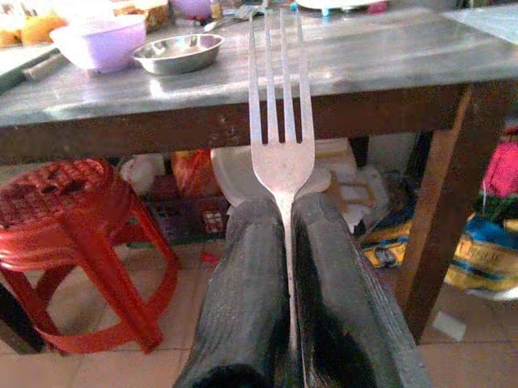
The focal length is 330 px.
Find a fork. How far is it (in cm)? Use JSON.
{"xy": [283, 165], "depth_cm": 11.4}
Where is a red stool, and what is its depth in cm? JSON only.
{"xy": [67, 210], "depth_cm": 66.1}
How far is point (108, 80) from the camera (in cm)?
51.3
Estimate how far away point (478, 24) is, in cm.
53.1
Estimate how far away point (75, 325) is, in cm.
99.5
